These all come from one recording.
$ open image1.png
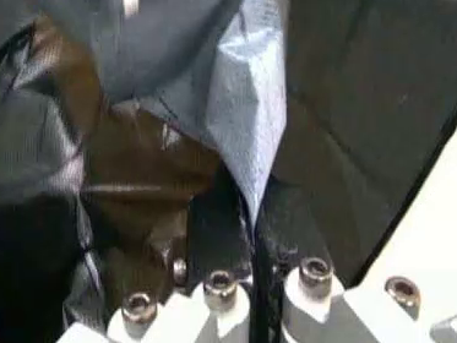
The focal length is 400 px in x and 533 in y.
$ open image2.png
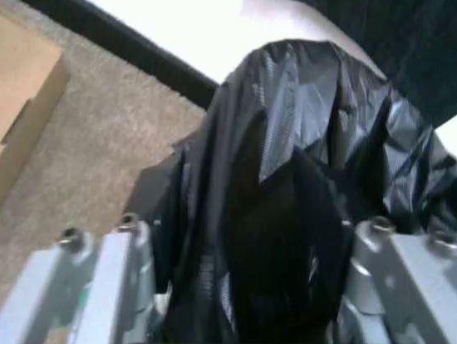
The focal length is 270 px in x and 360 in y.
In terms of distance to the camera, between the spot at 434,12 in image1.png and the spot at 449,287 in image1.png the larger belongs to the spot at 449,287 in image1.png.
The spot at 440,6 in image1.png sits 0.270 m from the camera.
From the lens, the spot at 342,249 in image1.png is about 0.364 m away.
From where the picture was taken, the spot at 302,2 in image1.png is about 0.331 m away.
